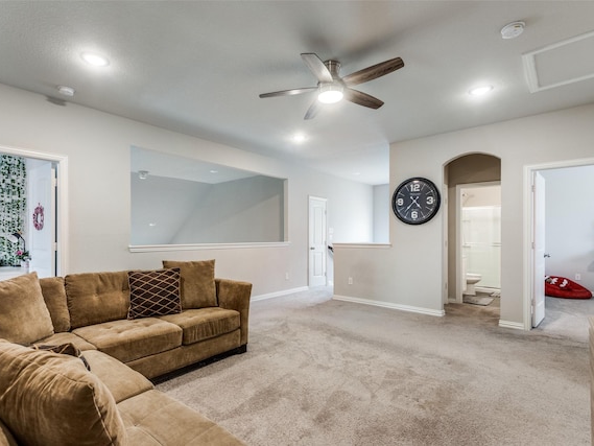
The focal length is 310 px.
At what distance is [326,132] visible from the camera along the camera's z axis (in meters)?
4.37

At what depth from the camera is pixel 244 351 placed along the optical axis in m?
3.02

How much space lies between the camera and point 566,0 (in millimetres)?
1957

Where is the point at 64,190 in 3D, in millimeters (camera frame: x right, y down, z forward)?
(-2477, -344, 3193)

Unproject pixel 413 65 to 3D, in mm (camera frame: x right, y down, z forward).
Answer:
(984, -1335, 2665)

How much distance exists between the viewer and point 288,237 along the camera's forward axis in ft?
19.9

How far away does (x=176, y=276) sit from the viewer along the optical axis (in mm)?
3032

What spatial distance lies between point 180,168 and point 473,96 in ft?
16.9

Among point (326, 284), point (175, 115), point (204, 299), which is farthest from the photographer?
point (326, 284)

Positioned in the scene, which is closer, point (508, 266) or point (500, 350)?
point (500, 350)

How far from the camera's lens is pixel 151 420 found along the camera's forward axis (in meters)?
1.28

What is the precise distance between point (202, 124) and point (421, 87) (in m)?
2.62

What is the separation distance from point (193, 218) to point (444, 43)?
7298 millimetres

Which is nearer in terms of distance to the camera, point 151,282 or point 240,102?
point 151,282

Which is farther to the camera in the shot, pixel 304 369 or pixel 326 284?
pixel 326 284

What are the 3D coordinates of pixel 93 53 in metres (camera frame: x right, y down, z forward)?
(-1.62, -1.35, 2.40)

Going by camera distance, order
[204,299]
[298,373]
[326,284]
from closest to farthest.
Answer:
[298,373] → [204,299] → [326,284]

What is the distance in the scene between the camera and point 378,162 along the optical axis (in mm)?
6321

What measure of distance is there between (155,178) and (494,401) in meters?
7.00

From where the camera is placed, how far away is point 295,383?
2.42 metres

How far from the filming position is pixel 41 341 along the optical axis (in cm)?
210

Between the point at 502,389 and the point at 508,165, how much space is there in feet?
9.16

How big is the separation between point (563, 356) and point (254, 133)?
425 cm
